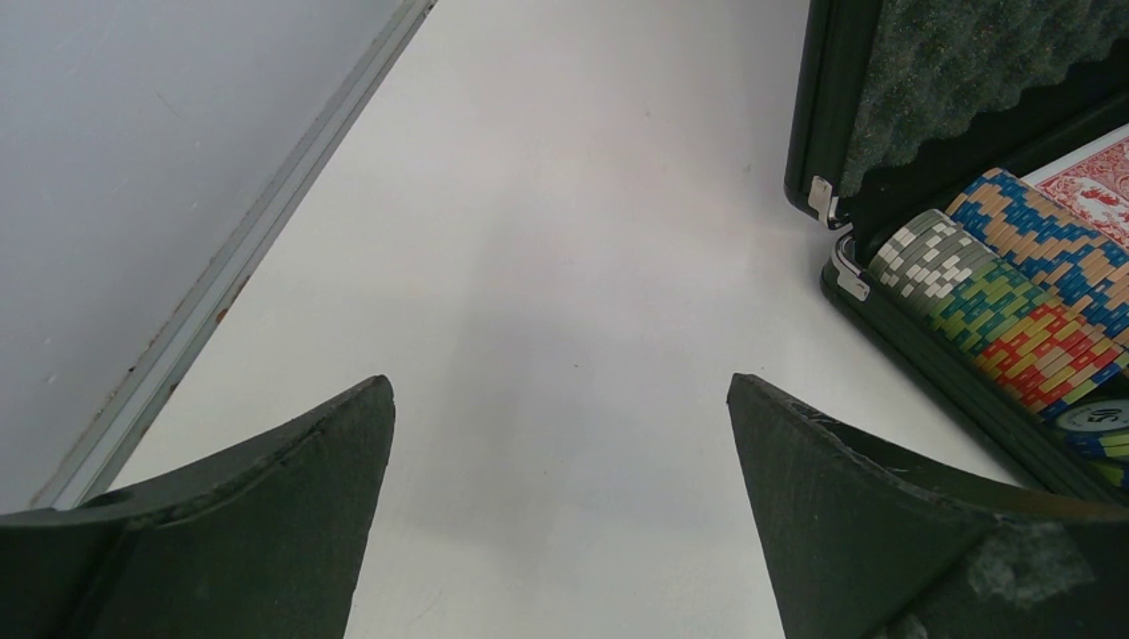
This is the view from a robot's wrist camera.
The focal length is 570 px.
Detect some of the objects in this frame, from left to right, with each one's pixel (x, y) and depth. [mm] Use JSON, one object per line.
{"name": "black poker chip case", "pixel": [900, 105], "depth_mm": 231}
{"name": "poker chip", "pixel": [1060, 252], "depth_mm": 224}

